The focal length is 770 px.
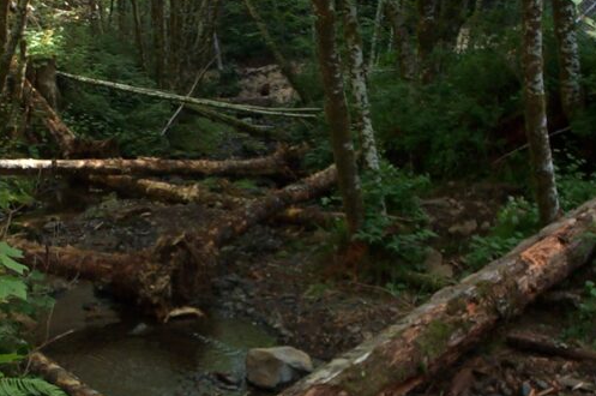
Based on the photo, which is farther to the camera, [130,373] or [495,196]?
[495,196]

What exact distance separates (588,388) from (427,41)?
8.83 m

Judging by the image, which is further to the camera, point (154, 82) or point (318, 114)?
point (154, 82)

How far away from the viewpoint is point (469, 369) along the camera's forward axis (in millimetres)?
7308

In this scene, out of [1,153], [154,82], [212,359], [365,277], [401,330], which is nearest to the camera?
[401,330]

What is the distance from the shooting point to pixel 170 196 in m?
12.8

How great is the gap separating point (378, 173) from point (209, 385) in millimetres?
3979

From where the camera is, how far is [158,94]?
51.2ft

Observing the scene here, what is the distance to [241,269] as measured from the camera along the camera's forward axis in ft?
35.1

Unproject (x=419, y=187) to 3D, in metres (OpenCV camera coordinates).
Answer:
(1.58, -0.12, 10.65)

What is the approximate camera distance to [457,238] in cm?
1031

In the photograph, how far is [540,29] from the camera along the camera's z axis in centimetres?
858

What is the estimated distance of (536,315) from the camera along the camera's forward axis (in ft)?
27.1

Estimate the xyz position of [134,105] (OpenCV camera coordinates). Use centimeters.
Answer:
(-371, -211, 1741)

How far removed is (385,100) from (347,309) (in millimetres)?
5042

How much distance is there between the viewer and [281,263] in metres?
10.7

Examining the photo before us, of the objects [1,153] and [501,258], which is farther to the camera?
[1,153]

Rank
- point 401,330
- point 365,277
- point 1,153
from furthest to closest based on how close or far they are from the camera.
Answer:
point 1,153 → point 365,277 → point 401,330

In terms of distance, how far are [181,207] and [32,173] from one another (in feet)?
8.27

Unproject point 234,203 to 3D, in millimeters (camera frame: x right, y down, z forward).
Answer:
(-1028, 90, 12379)

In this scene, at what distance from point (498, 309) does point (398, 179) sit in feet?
10.2

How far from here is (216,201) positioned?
12506mm

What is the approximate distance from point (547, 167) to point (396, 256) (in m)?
1.92
